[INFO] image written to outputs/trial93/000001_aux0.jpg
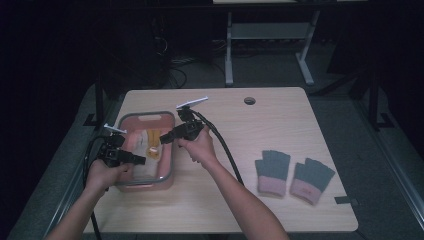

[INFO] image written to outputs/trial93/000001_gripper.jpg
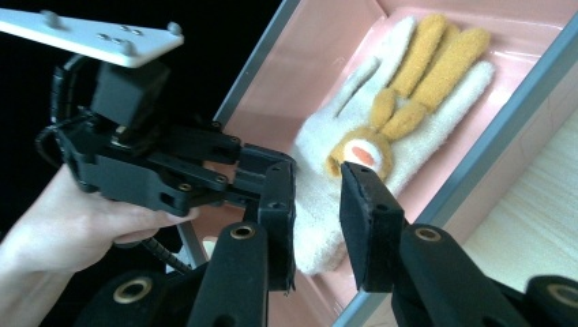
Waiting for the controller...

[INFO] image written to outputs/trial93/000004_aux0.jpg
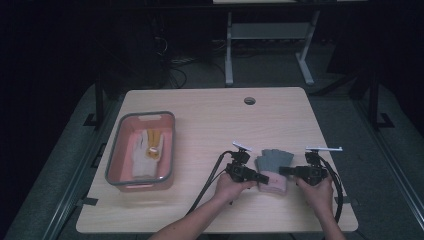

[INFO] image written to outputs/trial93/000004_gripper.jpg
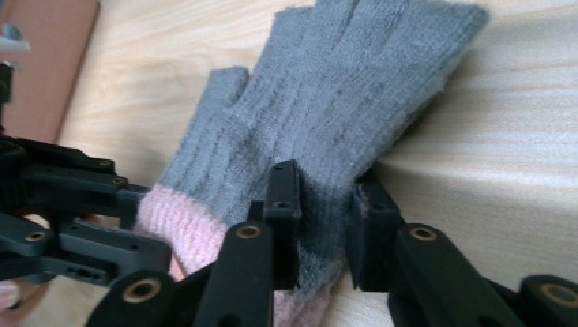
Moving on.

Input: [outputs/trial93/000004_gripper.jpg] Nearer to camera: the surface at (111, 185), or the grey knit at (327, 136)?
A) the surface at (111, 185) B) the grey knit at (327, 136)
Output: B
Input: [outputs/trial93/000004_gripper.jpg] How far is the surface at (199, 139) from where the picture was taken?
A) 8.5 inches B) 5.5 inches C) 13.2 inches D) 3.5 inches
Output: B
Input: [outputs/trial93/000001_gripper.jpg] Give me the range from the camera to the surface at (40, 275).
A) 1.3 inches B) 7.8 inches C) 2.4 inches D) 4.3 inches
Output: B
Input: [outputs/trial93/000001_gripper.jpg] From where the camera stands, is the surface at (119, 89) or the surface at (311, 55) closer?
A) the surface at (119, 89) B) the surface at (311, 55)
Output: A
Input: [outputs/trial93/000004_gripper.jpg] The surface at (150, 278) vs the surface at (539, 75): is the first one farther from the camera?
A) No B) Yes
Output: A
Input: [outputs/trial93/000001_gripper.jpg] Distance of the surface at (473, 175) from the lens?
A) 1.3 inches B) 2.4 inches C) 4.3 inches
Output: C
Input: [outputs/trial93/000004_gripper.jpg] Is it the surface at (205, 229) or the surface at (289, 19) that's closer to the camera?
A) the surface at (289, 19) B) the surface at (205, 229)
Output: B
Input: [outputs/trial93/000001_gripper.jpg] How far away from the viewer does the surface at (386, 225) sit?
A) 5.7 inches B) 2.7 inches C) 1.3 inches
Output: B
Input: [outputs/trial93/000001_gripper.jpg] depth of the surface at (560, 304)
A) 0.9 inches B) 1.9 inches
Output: B
